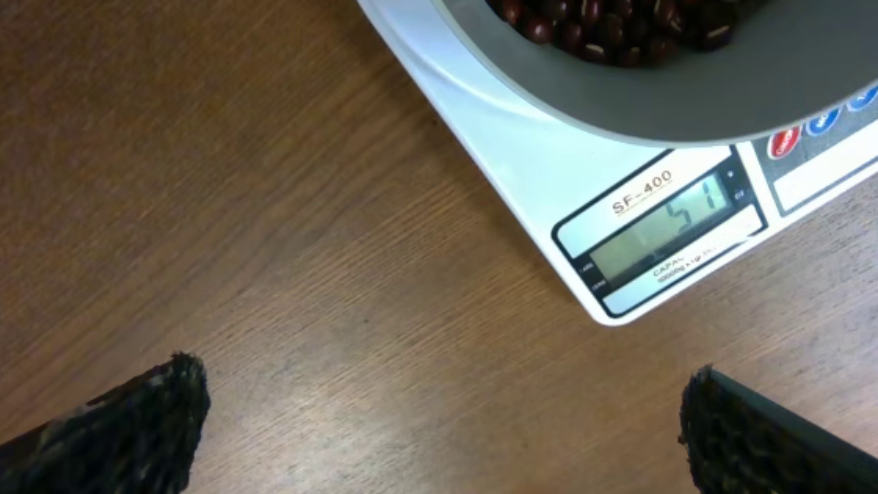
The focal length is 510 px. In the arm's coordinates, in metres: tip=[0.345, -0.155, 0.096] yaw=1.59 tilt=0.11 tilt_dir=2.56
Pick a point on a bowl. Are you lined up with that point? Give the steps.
Bowl: at (863, 8)
Spot straight below the gripper: (436, 201)
Error right in the picture ≈ 0.088 m
Error up in the picture ≈ 0.068 m
Picture right, in the arm's axes = (cos(yaw), sin(yaw)) = (cos(1.59), sin(1.59)) = (-0.019, 1.000)
Picture up, in the arm's axes = (-sin(yaw), cos(yaw)) = (-1.000, -0.019)
Move = error right × picture right + error up × picture up = 0.088 × (-0.019, 1.000) + 0.068 × (-1.000, -0.019) = (-0.070, 0.087) m
Target = tip + move = (0.345, -0.155) + (-0.070, 0.087) = (0.275, -0.068) m
Length of the move = √((-0.070)² + 0.087²) = 0.112 m
Lined up (within 0.02 m)? 0.112 ≥ 0.02, so no
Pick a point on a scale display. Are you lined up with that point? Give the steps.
Scale display: at (698, 203)
Spot straight below the gripper: (436, 201)
Error right in the picture ≈ 0.093 m
Error up in the picture ≈ 0.005 m
Picture right, in the arm's axes = (cos(yaw), sin(yaw)) = (cos(1.59), sin(1.59)) = (-0.019, 1.000)
Picture up, in the arm's axes = (-sin(yaw), cos(yaw)) = (-1.000, -0.019)
Move = error right × picture right + error up × picture up = 0.093 × (-0.019, 1.000) + 0.005 × (-1.000, -0.019) = (-0.007, 0.093) m
Target = tip + move = (0.345, -0.155) + (-0.007, 0.093) = (0.338, -0.062) m
Length of the move = √((-0.007)² + 0.093²) = 0.093 m
Lined up (within 0.02 m)? 0.093 ≥ 0.02, so no
